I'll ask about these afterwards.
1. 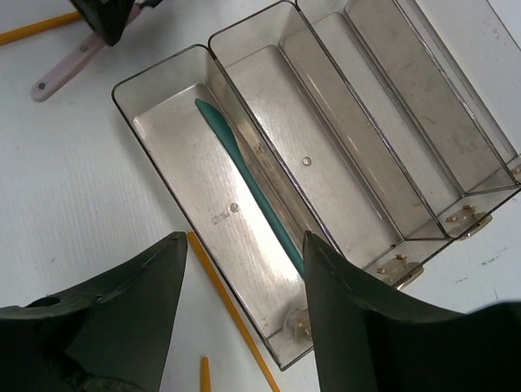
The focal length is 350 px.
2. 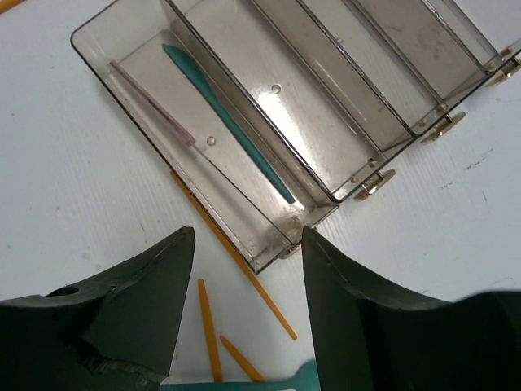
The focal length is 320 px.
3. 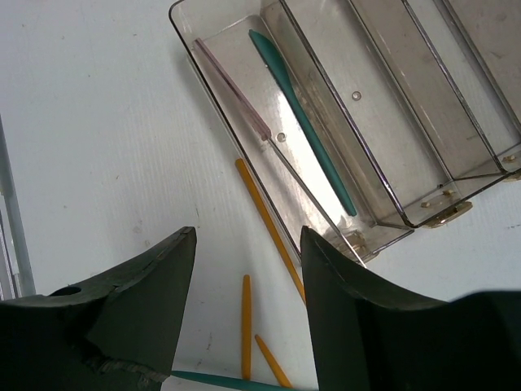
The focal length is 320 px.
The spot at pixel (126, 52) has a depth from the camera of 0.288 m.
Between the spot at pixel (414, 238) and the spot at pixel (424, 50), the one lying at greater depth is the spot at pixel (414, 238).
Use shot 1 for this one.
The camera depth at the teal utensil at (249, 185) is 0.302 m.
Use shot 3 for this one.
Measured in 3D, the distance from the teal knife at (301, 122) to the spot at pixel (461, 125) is 0.125 m.
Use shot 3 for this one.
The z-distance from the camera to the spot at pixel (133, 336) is 0.079 m.
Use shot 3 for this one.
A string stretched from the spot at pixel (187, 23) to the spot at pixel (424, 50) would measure 0.183 m.
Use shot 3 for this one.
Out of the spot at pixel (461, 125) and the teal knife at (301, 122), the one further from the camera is the teal knife at (301, 122).
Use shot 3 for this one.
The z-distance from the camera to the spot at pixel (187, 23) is 0.250 m.
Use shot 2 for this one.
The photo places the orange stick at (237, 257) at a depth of 0.289 m.
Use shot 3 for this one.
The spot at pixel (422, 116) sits 0.285 m from the camera.
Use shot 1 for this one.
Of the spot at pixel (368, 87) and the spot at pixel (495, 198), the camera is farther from the spot at pixel (368, 87).
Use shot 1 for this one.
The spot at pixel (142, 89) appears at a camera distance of 0.261 m.
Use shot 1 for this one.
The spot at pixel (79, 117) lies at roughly 0.292 m from the camera.
